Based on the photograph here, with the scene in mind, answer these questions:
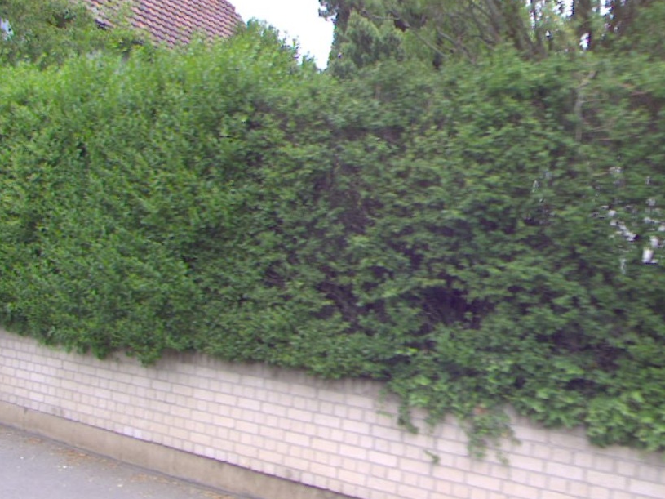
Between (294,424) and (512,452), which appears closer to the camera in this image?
(512,452)

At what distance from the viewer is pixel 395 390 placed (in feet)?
17.1

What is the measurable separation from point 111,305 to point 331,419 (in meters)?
2.24

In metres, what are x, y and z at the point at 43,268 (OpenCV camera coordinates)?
(-2.48, 0.18, 7.41)

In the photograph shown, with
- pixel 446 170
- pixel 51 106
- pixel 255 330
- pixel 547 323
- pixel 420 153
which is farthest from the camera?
pixel 51 106

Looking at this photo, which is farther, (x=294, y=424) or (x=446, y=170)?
(x=294, y=424)

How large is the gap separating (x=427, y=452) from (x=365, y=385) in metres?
0.64

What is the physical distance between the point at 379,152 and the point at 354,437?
5.93ft

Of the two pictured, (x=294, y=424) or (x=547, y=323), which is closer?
(x=547, y=323)

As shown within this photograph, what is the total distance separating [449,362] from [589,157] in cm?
154

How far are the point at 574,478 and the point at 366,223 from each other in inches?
92.1

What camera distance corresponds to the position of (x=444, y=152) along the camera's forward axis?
4965 mm

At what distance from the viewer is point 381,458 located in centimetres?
518

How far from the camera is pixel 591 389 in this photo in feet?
14.4

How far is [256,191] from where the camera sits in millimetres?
5909

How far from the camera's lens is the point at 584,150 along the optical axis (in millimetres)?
4337

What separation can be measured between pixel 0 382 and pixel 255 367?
3.46m

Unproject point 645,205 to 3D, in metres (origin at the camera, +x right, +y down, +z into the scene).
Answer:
(1.60, -0.23, 4.01)

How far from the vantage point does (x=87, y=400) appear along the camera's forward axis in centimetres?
733

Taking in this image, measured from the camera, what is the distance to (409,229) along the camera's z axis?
502 centimetres

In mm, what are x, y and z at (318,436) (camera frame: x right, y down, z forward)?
(-93, 1250, 5557)

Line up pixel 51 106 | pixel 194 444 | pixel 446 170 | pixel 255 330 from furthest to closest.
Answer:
pixel 51 106
pixel 194 444
pixel 255 330
pixel 446 170

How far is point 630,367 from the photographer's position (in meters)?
4.13
